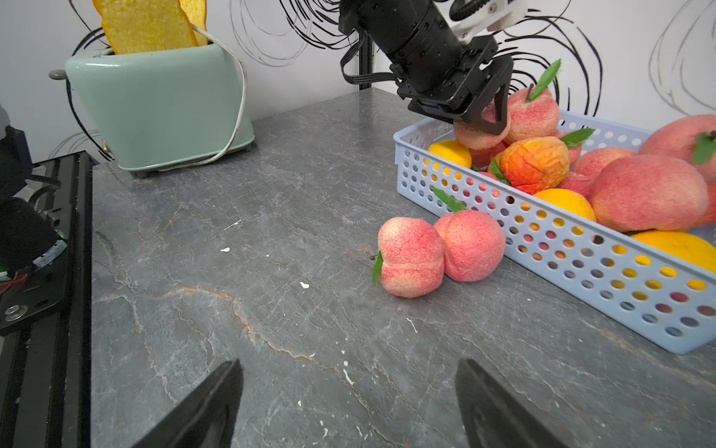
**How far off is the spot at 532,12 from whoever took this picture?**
49.2 cm

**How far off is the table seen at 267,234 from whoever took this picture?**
33.5 cm

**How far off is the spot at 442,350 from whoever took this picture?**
23.0 cm

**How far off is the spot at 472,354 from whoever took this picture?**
22.8 cm

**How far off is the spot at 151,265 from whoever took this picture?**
29.7 cm

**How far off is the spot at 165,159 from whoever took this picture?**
42.4 cm

